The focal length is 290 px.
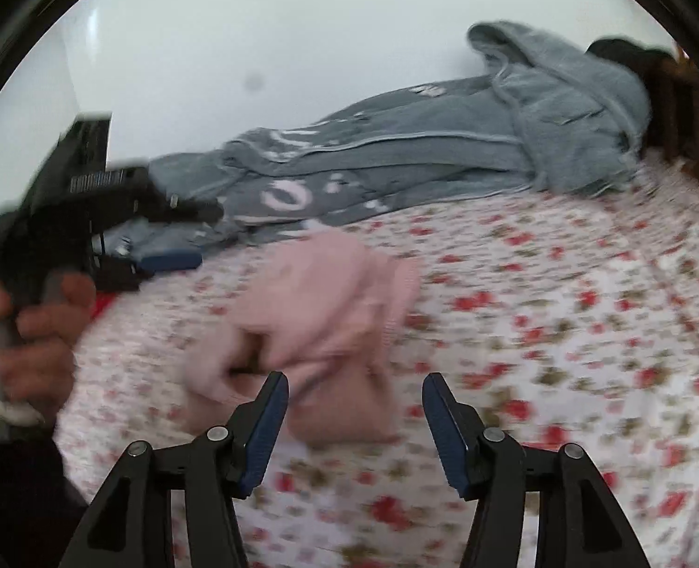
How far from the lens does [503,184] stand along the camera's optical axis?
0.440 metres

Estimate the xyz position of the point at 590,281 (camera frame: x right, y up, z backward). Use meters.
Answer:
(0.241, 0.008, -0.215)

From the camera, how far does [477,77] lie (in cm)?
56.9

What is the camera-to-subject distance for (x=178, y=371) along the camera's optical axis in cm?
32.3

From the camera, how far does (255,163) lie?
558mm

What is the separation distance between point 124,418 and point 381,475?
0.356 m

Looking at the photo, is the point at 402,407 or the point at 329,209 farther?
the point at 329,209

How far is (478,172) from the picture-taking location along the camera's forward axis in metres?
0.451

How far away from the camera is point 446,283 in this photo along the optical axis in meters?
0.296

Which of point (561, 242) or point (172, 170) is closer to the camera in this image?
point (561, 242)

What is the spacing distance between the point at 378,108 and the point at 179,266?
0.625 meters

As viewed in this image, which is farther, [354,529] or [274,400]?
[354,529]

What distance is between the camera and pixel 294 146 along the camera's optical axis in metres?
0.615

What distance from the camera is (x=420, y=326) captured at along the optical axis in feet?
0.826

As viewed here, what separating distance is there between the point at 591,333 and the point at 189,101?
1127 millimetres

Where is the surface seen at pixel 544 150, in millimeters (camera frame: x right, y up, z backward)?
(322, 230, -362)

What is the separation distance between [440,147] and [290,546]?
54.0cm

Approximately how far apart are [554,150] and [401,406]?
46.3 cm

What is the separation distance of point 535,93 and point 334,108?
54.5 cm

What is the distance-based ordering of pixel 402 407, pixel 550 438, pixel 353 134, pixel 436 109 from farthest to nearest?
pixel 353 134 → pixel 436 109 → pixel 402 407 → pixel 550 438

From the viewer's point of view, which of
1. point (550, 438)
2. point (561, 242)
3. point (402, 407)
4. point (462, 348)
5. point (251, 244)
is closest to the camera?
point (550, 438)

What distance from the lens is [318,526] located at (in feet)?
0.450

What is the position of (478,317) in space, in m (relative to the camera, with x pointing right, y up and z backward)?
(0.114, -0.028, -0.236)
